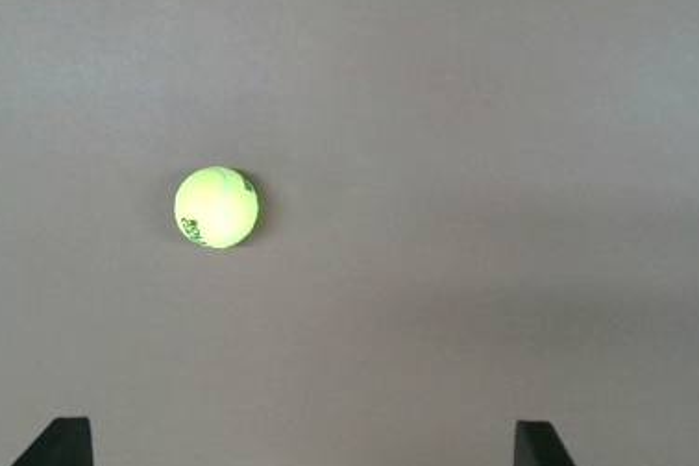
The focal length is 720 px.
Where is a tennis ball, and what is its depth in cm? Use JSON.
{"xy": [217, 206], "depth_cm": 57.4}
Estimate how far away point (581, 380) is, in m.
0.647
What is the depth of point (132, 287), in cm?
63.8
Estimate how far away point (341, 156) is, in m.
0.627
